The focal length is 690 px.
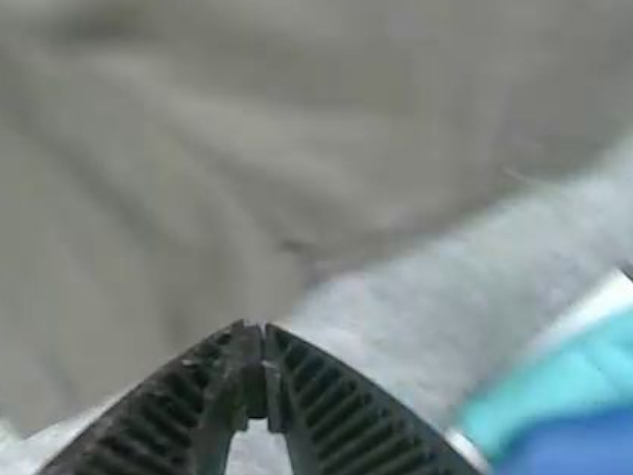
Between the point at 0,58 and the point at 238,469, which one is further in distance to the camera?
the point at 238,469

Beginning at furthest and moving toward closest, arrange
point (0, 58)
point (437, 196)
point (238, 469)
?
point (238, 469)
point (437, 196)
point (0, 58)

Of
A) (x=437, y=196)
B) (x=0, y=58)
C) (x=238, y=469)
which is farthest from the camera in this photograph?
(x=238, y=469)

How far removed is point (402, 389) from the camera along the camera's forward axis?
0.21 metres

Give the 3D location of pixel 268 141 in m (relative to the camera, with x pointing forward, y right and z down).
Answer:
(0.178, -0.012, -0.025)

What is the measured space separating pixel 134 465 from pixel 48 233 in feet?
0.34

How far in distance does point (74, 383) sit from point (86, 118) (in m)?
0.08

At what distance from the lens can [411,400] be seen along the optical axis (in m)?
0.21

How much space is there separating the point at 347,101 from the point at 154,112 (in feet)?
0.16

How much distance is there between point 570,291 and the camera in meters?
0.20

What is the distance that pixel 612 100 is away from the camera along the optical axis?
0.599 ft

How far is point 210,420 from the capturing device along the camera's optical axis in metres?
0.10

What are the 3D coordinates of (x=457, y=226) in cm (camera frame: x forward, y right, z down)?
(19.1, 3.9, -0.3)

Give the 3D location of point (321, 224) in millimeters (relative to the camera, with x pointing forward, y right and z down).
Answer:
(187, 1, -4)

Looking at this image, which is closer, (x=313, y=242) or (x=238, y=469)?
(x=313, y=242)

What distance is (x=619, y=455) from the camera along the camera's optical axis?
0.16 meters

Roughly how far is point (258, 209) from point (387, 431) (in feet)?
0.31

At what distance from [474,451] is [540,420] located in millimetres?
21

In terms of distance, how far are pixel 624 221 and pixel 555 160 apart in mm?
28

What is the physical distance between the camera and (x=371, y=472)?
0.307 ft

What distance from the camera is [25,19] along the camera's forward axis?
6.43 inches

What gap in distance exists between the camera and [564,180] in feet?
0.62

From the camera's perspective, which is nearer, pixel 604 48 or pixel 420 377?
pixel 604 48
